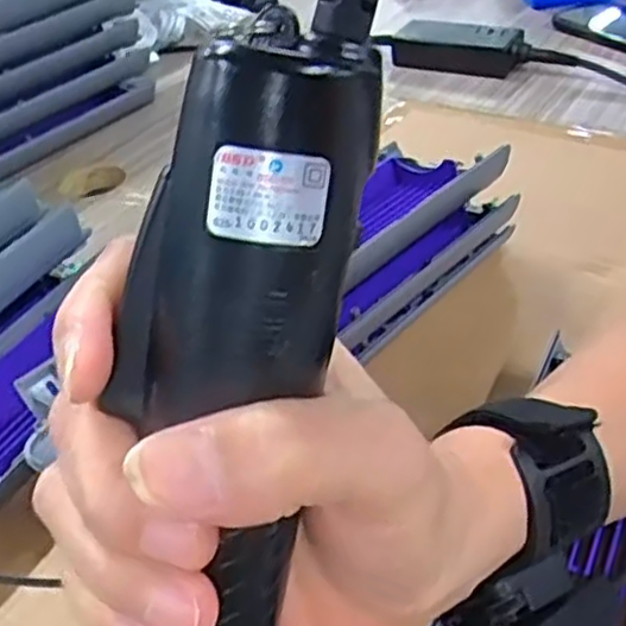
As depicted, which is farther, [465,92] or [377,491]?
[465,92]

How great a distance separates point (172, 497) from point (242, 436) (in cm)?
1.5

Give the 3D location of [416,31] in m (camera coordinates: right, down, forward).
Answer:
(0.105, -0.286, 0.820)

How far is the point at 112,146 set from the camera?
756mm

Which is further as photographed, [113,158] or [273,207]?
[113,158]

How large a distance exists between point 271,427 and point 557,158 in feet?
1.77

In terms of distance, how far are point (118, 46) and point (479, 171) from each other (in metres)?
0.48

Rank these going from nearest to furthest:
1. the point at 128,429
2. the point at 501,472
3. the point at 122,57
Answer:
the point at 128,429 → the point at 501,472 → the point at 122,57

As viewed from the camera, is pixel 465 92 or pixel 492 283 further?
pixel 465 92

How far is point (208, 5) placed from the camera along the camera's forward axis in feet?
3.31

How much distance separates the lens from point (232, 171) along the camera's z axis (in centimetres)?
14.5

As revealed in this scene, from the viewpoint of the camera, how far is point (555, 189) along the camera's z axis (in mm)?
587

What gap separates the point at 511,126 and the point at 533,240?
0.20m

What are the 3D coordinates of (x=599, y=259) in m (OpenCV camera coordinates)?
(0.180, -0.034, 0.516)

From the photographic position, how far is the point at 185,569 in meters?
0.16

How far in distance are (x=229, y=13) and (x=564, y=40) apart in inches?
16.73

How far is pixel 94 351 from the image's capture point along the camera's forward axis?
0.519 ft

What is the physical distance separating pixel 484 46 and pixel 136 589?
72.3 cm

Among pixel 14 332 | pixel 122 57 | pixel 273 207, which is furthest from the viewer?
pixel 122 57

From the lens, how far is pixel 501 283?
1.664ft

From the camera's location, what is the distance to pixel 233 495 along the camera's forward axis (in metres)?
0.14

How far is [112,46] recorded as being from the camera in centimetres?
78.8

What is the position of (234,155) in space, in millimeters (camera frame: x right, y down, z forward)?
(-14, -28, 144)
